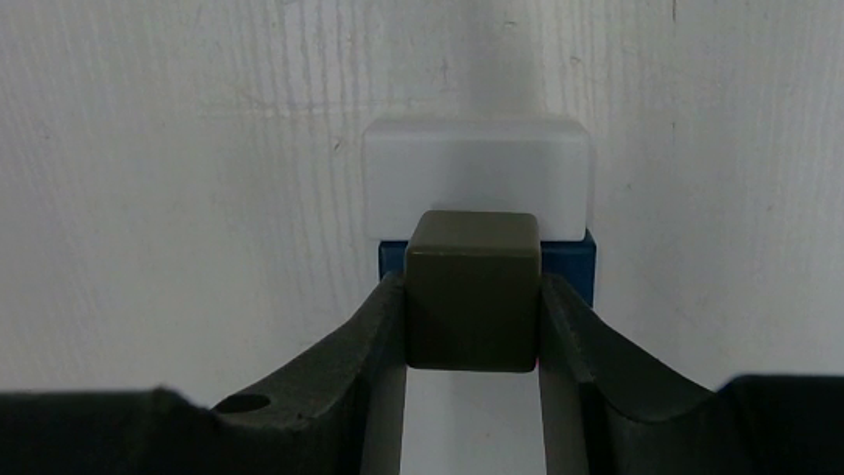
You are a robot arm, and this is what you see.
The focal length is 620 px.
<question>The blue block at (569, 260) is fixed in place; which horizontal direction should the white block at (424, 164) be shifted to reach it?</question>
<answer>right</answer>
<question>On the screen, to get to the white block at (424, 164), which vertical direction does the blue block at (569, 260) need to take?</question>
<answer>up</answer>
